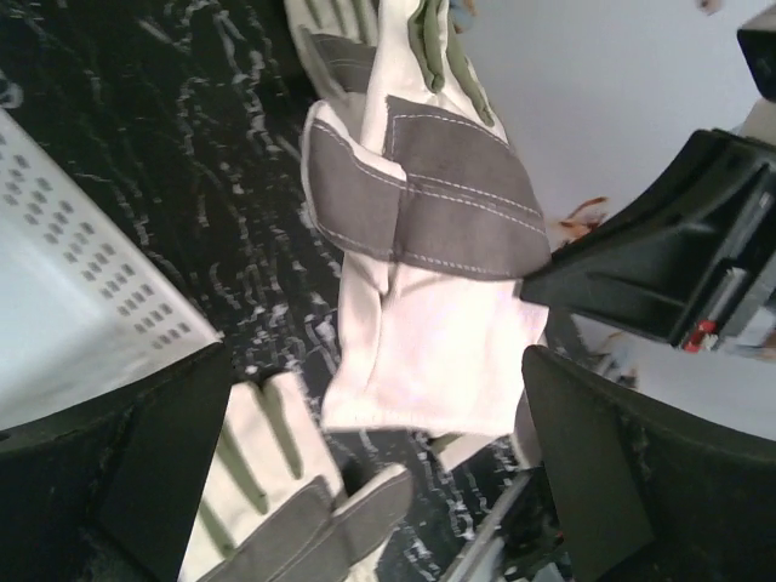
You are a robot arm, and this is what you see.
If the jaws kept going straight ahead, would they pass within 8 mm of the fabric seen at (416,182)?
no
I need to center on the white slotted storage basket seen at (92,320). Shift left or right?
Going by the photo, left.
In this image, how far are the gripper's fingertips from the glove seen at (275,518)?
The glove seen at (275,518) is 254 mm away.
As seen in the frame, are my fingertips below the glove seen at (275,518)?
No.
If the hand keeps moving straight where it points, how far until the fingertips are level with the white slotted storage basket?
That'd be 101 mm.
